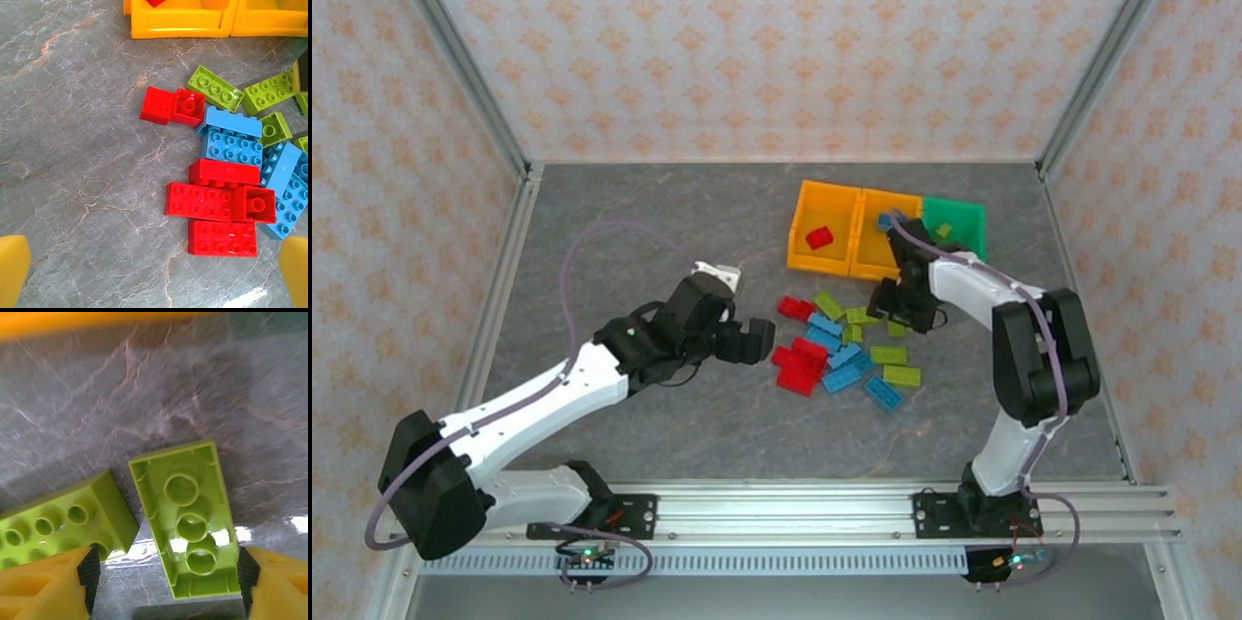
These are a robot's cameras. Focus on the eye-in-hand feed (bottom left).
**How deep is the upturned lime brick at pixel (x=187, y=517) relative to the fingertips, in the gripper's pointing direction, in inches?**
Looks like 0.5 inches.

